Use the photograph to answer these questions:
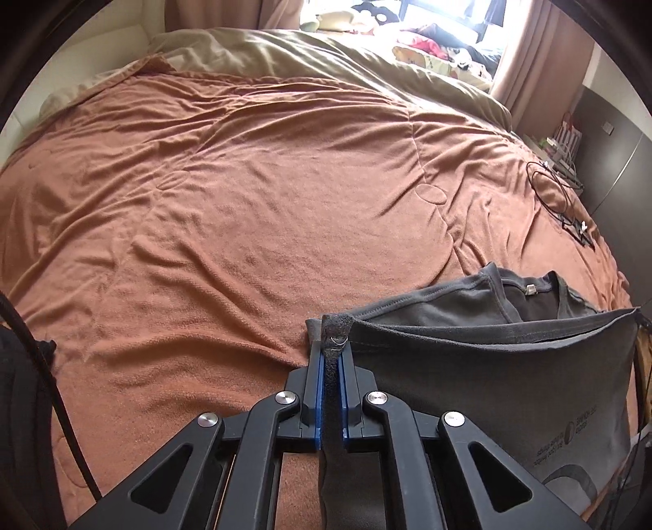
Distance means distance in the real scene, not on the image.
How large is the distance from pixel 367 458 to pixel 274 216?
24.7 centimetres

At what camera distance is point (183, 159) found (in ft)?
1.059

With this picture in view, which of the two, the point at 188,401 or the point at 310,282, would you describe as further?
the point at 310,282

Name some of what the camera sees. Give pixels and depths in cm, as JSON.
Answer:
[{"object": "dark grey T-shirt", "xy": [489, 391], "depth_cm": 13.4}, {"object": "orange blanket", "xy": [245, 204], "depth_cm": 27.5}]

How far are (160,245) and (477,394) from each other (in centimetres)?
31.7

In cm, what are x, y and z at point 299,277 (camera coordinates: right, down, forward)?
(-2.5, -0.4, 22.9)

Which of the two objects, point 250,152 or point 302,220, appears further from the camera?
point 250,152

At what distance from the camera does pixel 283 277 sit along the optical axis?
22.6 centimetres

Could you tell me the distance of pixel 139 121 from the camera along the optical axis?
1.039 feet

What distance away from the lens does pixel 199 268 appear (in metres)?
0.218

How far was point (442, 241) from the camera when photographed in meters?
0.285

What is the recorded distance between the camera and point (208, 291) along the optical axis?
199mm

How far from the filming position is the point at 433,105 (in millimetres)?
626

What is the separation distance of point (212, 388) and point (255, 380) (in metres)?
0.034

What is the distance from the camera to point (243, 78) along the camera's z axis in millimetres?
473

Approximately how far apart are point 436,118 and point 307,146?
0.364m

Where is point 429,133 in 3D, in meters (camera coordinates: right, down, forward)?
(0.217, -0.315, 0.430)

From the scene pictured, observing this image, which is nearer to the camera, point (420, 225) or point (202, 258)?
point (202, 258)
